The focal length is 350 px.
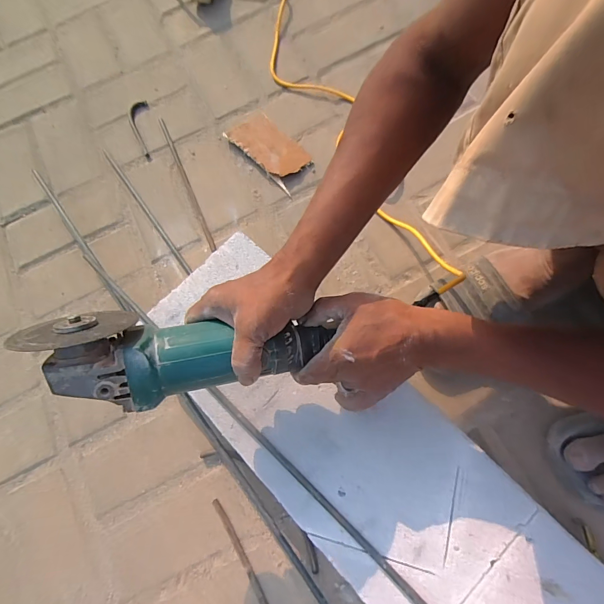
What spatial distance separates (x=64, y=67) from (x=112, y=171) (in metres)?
0.279

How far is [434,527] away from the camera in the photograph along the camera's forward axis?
38.5 centimetres

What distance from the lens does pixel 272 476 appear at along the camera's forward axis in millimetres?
412

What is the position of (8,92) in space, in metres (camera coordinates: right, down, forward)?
(-0.572, -0.407, 0.689)

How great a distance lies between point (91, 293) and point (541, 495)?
0.700m

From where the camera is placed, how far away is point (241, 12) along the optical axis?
2.374 ft

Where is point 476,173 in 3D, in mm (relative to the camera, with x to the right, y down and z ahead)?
(79, -58, 160)

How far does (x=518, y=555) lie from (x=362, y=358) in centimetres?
27.7

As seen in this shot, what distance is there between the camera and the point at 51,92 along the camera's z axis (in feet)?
2.281

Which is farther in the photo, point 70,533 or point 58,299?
point 58,299

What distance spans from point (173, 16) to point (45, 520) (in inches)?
36.33

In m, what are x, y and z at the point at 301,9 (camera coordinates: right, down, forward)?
(-0.001, -0.586, 0.709)

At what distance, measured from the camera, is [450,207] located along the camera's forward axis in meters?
0.170

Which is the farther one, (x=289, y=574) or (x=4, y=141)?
(x=4, y=141)

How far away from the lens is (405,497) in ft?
1.301

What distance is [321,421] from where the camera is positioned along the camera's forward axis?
1.398 ft

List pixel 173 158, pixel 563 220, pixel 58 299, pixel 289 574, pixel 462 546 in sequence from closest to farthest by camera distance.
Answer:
pixel 563 220
pixel 462 546
pixel 289 574
pixel 58 299
pixel 173 158

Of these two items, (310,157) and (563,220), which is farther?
(310,157)

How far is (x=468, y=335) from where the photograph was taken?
12.14 inches

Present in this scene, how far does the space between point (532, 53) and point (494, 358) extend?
231mm

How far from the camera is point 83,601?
1.472 feet

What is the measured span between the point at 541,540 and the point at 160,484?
459 mm

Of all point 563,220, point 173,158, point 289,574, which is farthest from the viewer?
point 173,158
